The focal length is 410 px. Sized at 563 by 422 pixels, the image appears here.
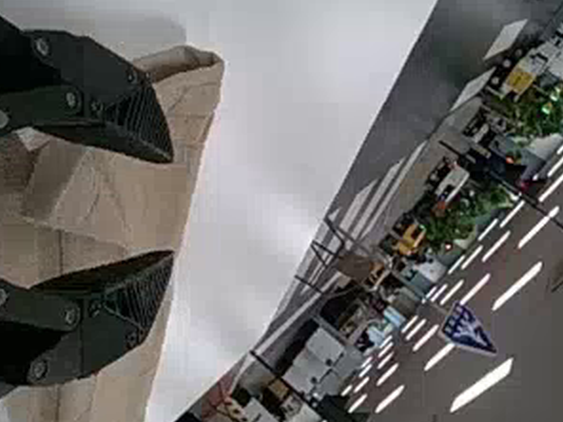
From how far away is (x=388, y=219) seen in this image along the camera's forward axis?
8.905m

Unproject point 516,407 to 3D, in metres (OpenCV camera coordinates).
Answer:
(2.411, 2.026, 4.026)

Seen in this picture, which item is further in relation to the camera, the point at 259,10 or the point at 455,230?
the point at 455,230

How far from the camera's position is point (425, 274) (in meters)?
11.431

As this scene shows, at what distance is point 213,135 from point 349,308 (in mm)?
9869

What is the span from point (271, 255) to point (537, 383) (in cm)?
449.6

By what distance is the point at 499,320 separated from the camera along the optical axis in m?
6.546

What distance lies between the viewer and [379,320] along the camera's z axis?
10008mm

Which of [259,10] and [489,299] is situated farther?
[489,299]

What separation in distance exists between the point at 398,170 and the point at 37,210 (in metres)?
6.220

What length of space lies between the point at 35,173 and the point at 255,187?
11.64 inches

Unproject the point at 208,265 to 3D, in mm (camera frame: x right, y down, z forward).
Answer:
(-95, 71, 553)

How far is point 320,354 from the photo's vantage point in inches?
334.39

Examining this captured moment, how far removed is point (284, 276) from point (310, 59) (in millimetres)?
568

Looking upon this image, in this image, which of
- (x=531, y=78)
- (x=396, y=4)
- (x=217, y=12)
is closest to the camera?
(x=217, y=12)

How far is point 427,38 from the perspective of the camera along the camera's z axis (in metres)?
3.365

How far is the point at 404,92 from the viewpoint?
382.7cm

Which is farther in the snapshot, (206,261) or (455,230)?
(455,230)

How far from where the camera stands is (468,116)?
7.996 m

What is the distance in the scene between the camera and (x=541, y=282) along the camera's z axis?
5894 mm

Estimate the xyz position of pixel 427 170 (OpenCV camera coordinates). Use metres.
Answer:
(3.175, -0.893, 8.738)

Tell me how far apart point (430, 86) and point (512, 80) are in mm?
4385

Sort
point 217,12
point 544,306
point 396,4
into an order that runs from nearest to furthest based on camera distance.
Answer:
point 217,12, point 396,4, point 544,306
